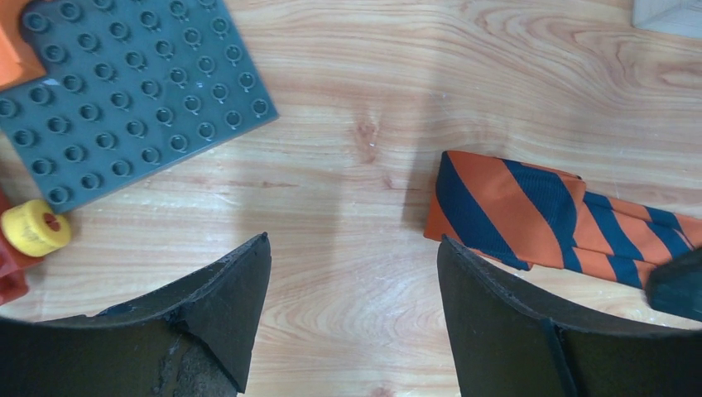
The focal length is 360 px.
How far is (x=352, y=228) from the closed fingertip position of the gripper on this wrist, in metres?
0.08

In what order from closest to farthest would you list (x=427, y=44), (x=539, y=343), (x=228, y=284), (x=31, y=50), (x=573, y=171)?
(x=539, y=343)
(x=228, y=284)
(x=31, y=50)
(x=427, y=44)
(x=573, y=171)

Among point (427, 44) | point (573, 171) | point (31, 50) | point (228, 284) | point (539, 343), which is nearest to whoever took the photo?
point (539, 343)

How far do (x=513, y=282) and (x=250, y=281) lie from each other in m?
0.08

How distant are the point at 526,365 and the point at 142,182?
207 mm

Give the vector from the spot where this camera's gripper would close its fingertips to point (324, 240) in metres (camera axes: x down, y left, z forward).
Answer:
(0.007, 0.019, 0.075)

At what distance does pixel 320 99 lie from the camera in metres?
0.22

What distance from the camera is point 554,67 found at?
10.00 inches

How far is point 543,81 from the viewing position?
0.25 metres

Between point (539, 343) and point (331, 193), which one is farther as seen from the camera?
point (331, 193)

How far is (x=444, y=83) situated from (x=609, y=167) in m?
0.15

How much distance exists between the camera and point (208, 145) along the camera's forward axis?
0.650ft

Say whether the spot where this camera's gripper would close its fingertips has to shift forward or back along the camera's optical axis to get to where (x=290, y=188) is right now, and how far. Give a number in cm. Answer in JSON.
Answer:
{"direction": "forward", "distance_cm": 6.9}

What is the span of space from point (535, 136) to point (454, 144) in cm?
6.3

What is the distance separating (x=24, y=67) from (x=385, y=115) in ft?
0.61

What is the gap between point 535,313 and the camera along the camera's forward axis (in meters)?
0.07

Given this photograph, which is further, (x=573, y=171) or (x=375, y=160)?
(x=573, y=171)

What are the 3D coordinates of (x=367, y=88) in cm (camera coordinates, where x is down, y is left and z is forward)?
(-7.1, -0.7, 22.6)

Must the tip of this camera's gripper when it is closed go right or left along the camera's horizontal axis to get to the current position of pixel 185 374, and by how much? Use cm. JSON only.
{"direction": "left", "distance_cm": 3.4}

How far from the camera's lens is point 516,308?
79mm

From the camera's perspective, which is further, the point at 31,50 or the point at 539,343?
the point at 31,50

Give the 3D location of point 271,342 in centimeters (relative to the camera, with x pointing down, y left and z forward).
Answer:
(8.7, 5.3, 22.0)

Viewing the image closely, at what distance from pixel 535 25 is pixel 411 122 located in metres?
0.12

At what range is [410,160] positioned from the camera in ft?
0.77

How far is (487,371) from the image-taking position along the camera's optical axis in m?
0.09

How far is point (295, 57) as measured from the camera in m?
0.22

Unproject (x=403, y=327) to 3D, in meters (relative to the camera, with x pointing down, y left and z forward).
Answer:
(0.084, -0.031, 0.239)
